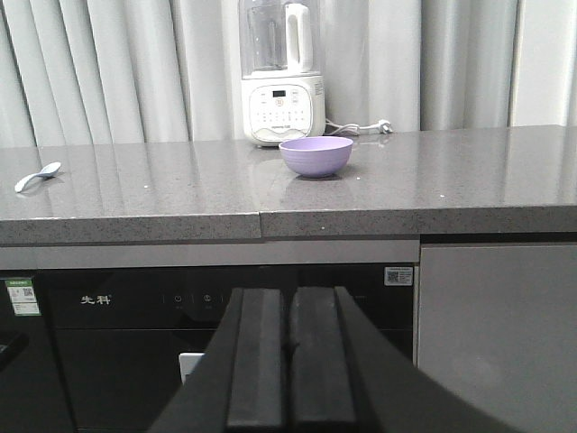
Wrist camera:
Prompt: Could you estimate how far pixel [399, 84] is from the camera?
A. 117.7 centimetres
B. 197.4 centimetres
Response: A. 117.7 centimetres

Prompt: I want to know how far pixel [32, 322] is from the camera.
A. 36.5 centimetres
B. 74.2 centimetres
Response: B. 74.2 centimetres

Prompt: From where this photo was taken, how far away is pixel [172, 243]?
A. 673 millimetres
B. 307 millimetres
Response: A. 673 millimetres

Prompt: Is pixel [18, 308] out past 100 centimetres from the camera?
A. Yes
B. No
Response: B. No

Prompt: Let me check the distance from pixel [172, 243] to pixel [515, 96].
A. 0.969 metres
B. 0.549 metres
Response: A. 0.969 metres

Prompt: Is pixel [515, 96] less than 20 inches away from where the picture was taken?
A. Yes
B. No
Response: B. No

